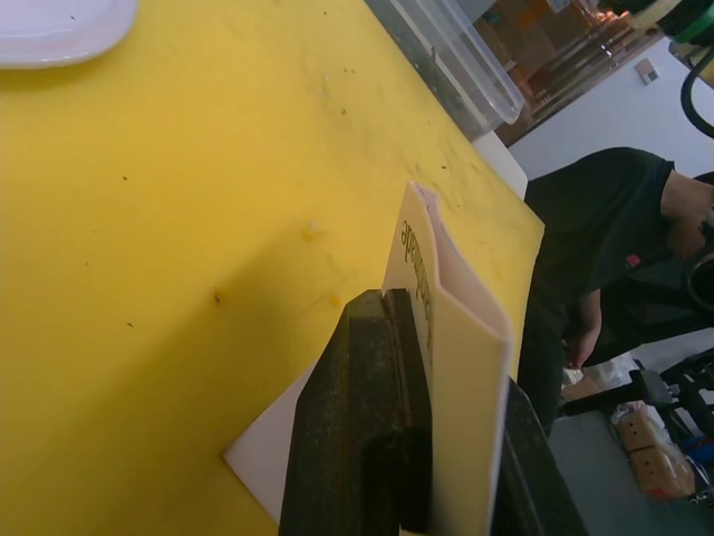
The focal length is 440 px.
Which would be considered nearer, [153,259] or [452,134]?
[153,259]

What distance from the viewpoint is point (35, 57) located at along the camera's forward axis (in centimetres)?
10.1

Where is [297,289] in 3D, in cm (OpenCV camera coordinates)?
(-1.9, 0.7, 14.2)

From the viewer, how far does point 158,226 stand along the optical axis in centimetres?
11.5

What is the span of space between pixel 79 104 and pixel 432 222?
4.10 inches

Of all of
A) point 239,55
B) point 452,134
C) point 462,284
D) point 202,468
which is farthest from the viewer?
point 452,134

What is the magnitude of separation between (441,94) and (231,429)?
0.365 meters

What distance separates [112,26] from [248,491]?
127mm

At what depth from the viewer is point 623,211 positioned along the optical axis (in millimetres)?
899

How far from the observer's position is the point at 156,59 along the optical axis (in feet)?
0.486

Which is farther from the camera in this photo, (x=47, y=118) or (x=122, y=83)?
(x=122, y=83)

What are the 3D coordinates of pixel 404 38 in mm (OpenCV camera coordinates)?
(40, -200, 381)

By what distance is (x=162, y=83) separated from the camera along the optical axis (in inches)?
5.70

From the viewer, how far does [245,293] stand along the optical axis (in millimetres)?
124

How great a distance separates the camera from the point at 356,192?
0.202 meters

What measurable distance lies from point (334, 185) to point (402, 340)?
5.14 inches

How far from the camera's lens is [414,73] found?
15.04 inches

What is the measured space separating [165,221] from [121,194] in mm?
12

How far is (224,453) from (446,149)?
29.4 centimetres

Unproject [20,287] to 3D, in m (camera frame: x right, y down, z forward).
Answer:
(-0.066, 0.004, 0.085)

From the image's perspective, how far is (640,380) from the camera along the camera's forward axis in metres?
0.880

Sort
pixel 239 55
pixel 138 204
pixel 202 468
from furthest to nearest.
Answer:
1. pixel 239 55
2. pixel 138 204
3. pixel 202 468

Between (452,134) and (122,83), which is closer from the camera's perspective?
(122,83)
